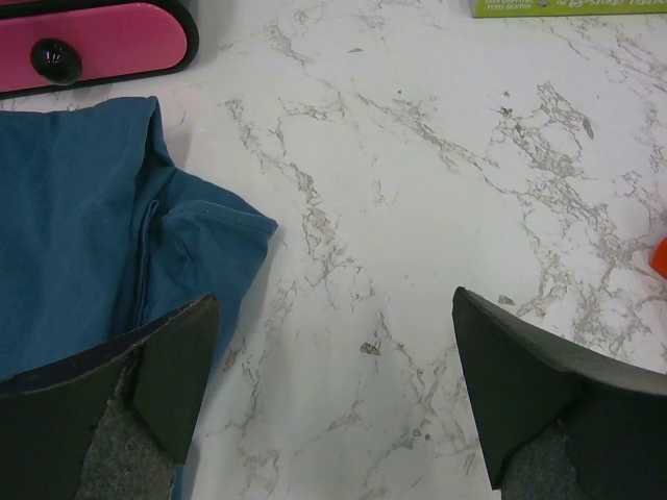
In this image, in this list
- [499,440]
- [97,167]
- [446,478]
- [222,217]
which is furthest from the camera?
[97,167]

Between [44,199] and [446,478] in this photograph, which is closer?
[446,478]

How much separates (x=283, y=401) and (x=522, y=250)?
0.158m

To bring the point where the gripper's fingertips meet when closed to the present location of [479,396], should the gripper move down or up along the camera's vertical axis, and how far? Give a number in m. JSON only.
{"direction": "down", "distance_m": 0.025}

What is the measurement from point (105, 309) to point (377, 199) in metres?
0.163

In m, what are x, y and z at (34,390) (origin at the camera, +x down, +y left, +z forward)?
(0.022, 0.048, 0.064)

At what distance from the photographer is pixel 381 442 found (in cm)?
19.1

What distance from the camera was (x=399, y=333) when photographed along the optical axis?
21.6 centimetres

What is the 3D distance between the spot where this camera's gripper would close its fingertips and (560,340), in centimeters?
7.4

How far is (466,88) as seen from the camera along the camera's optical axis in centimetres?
31.0

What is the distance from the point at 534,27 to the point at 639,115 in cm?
11.9

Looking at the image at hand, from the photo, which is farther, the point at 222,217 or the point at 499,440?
the point at 222,217

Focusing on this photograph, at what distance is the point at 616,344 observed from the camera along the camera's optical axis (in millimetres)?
209

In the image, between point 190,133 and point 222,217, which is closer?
point 222,217

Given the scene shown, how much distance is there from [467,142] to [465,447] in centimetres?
19.4

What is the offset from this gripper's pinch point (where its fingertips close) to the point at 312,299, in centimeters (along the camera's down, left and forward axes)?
(0.8, 1.4, 7.9)

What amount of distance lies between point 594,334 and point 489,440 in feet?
0.438

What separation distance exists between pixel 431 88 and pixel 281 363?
0.231m

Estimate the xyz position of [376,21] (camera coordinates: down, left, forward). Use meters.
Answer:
(-0.203, -0.033, 0.357)

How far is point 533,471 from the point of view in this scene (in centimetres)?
8.9

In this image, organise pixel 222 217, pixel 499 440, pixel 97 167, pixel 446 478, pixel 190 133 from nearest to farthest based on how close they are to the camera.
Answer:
pixel 499 440, pixel 446 478, pixel 222 217, pixel 97 167, pixel 190 133

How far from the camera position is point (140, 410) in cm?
9.0

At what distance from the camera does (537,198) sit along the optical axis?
256 millimetres

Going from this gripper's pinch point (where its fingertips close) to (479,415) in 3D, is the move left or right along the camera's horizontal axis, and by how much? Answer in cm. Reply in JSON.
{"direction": "right", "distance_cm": 4.4}

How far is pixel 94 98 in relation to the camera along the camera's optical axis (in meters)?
0.320

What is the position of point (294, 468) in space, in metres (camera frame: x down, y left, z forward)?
(0.100, 0.021, 0.187)

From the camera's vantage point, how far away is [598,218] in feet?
0.811
